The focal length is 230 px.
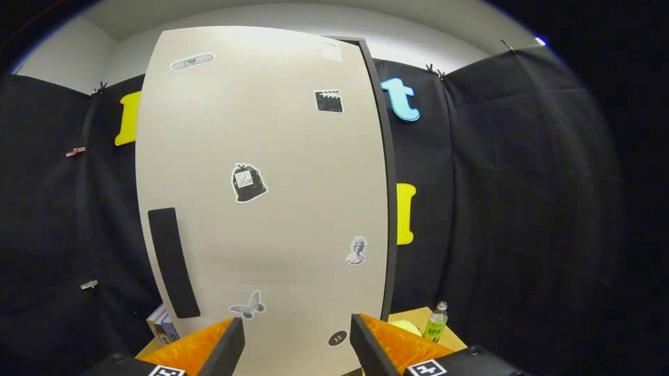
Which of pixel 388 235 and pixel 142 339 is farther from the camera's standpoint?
pixel 142 339

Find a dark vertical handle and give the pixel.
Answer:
[173,263]

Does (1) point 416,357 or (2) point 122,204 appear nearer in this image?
(1) point 416,357

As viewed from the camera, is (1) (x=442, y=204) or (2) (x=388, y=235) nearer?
(2) (x=388, y=235)

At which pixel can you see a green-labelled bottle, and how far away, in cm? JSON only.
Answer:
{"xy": [436, 322], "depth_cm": 53.1}

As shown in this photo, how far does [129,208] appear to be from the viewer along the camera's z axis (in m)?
0.646

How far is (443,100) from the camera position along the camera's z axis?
3.276ft

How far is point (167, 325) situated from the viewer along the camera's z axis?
13.90 inches

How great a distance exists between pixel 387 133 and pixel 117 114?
1106 mm

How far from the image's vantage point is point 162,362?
50 mm

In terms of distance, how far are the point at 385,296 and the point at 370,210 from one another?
7.18 inches

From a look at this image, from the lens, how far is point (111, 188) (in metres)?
0.623

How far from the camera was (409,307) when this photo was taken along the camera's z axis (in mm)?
977

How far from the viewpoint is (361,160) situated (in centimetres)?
33.3

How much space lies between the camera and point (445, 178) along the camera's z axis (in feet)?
3.283

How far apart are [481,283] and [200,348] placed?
3.531ft

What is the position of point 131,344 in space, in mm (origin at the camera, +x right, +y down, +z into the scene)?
(-928, 809, 497)

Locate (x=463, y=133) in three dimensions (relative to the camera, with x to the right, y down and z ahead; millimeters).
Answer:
(612, -316, 942)

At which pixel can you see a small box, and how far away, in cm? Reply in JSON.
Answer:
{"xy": [165, 322], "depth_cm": 35.3}

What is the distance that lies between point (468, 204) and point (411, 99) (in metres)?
0.596
